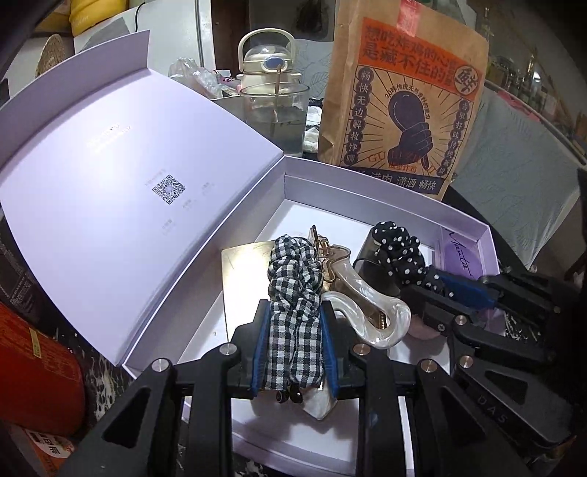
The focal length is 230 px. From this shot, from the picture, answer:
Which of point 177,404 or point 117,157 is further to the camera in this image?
point 117,157

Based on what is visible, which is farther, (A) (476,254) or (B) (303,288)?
(A) (476,254)

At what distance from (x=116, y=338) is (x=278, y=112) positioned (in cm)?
30.4

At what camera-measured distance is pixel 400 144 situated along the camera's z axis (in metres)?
0.18

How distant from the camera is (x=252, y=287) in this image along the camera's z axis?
138mm

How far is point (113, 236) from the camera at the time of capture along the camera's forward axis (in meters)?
0.11

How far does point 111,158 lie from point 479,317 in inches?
10.19

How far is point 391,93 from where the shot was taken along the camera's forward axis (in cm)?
14.7

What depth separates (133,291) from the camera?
4.09 inches

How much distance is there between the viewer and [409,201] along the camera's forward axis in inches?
7.30

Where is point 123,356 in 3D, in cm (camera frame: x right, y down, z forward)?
(-9.4, 6.0, 8.8)

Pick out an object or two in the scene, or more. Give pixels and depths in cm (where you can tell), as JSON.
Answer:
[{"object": "kettle", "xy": [264, 55], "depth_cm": 24.3}, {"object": "brown paper bag", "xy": [399, 102], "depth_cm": 15.3}, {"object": "red tin", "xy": [33, 374]}, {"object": "glass beaker", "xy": [275, 117]}, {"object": "black-and-white checked scrunchie", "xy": [293, 278], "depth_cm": 11.7}, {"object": "box lid", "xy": [109, 183], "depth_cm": 11.2}]

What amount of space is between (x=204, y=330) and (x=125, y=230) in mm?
92

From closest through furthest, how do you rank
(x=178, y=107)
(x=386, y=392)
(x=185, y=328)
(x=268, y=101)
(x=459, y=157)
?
(x=386, y=392), (x=185, y=328), (x=178, y=107), (x=459, y=157), (x=268, y=101)

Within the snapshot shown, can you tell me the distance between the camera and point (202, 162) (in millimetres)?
155

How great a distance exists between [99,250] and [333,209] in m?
0.21

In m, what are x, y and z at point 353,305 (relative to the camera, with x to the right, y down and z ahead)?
(0.038, 0.035, 0.133)

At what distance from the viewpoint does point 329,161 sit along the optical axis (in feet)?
0.70
